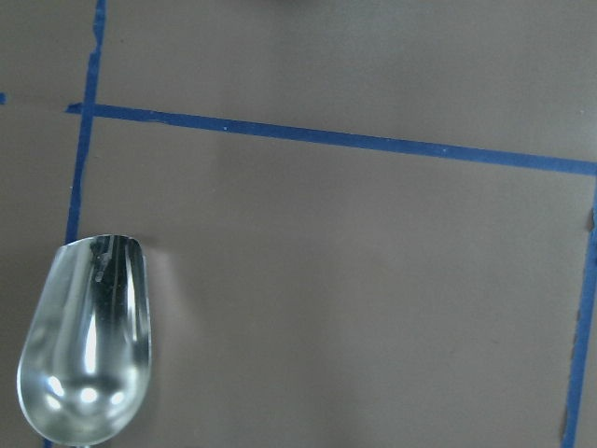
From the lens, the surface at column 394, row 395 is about 13.1 inches away.
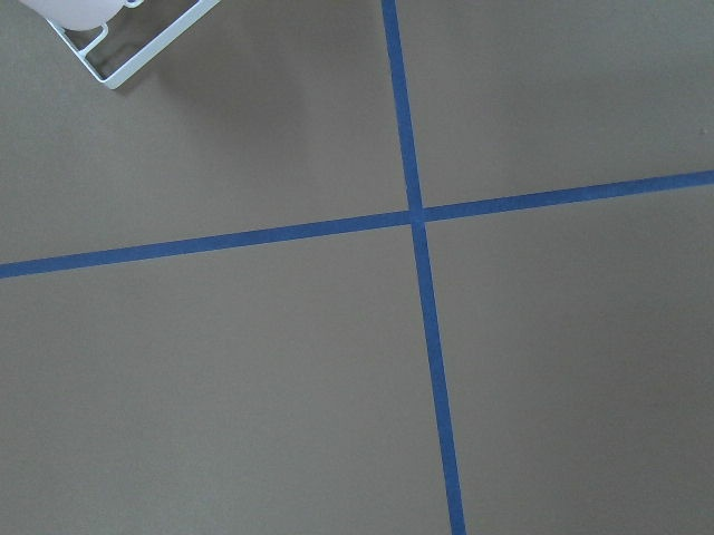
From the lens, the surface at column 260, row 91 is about 14.3 inches away.
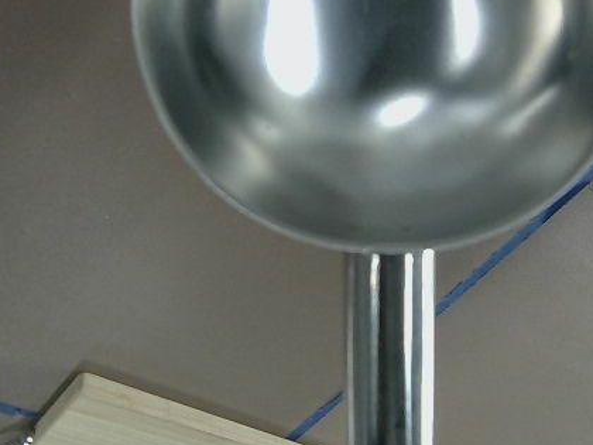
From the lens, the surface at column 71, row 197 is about 14.3 inches away.
